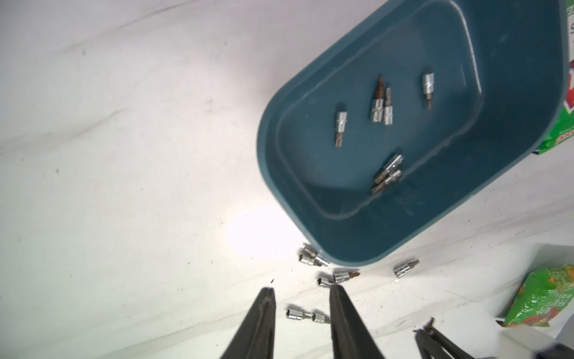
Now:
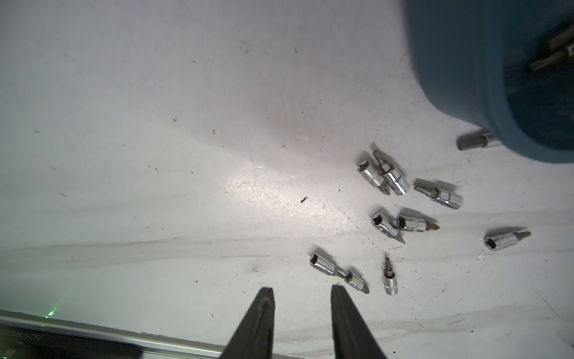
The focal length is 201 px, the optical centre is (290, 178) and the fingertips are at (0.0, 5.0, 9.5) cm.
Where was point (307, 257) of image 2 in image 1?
[284, 312]
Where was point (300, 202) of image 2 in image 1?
[270, 282]
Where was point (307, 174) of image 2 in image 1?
[270, 268]
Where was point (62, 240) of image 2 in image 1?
[129, 343]
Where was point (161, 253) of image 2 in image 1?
[192, 334]
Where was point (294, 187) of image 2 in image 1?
[265, 276]
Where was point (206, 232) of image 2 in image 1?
[217, 315]
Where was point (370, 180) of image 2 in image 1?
[307, 263]
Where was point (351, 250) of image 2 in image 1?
[311, 300]
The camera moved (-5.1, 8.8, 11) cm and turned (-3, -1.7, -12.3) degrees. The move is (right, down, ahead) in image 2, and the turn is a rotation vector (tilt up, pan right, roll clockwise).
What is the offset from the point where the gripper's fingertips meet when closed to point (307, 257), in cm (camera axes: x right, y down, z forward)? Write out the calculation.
Match in image 1: (284, 312)
Lens distortion: small
With the camera's turn undone = (284, 312) rotated by (3, 1.7, 12.3) degrees = (264, 294)
Disparity in x = 264 - 307 = -43 px
Pixels from centre = 264 - 290 = -26 px
Depth = (focal length * move right - pixels from centre * move ahead) / disparity = (201 * (-5.1) - (-26) * 11) / (-43) = (-1025.1 - (-286)) / (-43) = -739.1 / (-43) = 17.2 cm
Right of the camera ≈ 1.5 cm
Down from the camera ≈ 6.4 cm
From the fingertips = (right, down, depth) - fingertips = (1.5, 6.4, 17.2) - (0.0, 5.0, 9.5) = (1.5, 1.4, 7.7) cm
Between the fingers? no
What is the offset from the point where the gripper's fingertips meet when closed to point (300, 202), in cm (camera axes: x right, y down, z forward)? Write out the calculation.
Match in image 1: (270, 282)
Lens distortion: small, but non-square pixels can throw off triangulation
Depth by eye ≈ 15.9 cm
Right of the camera ≈ 0.7 cm
Down from the camera ≈ 1.7 cm
From the fingertips = (right, down, depth) - fingertips = (0.7, 1.7, 15.9) - (0.0, 5.0, 9.5) = (0.7, -3.3, 6.4) cm
Between the fingers? no
